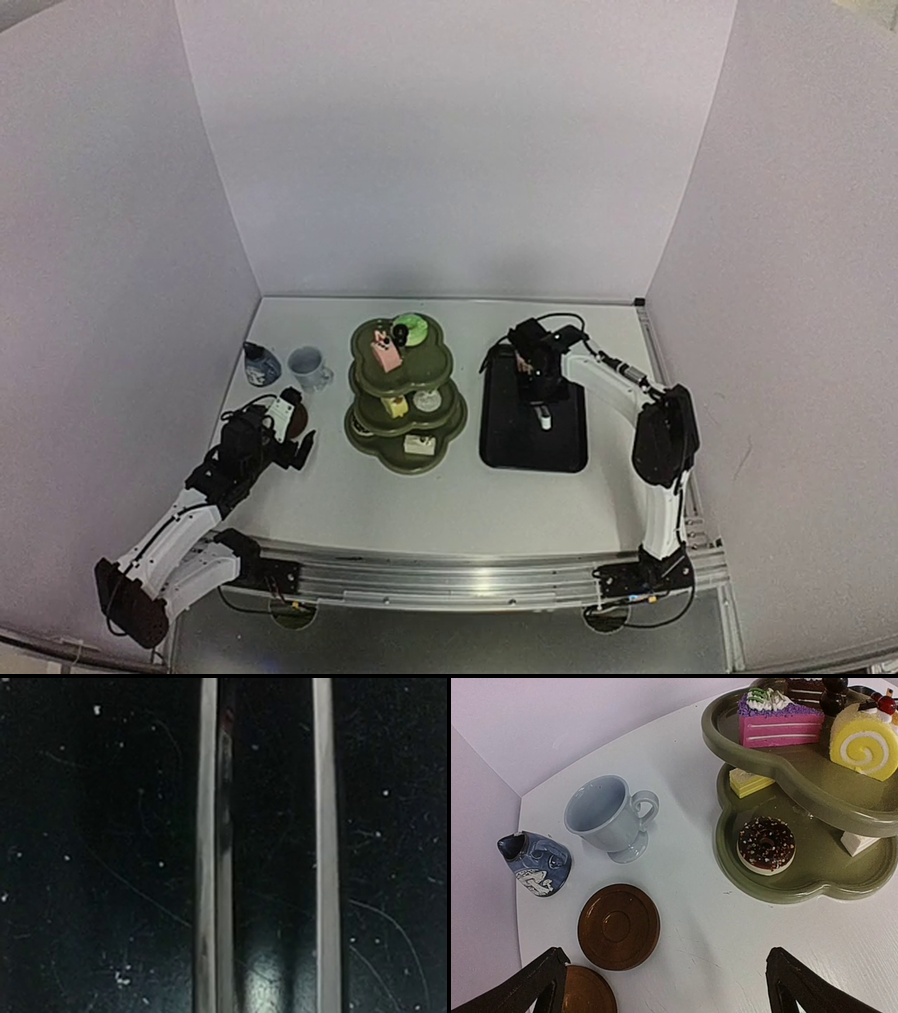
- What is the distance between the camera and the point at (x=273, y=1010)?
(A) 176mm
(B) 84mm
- A
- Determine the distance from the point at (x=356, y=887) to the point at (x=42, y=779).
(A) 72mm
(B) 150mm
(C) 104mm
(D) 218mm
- C
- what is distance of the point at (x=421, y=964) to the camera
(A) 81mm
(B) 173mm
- B
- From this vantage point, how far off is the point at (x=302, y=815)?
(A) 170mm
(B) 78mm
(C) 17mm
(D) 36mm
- A
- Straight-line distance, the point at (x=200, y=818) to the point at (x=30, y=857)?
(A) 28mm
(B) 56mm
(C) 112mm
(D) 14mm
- B
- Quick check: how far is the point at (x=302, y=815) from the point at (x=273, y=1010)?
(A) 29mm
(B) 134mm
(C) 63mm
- C
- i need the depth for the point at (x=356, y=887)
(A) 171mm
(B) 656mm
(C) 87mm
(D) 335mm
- A
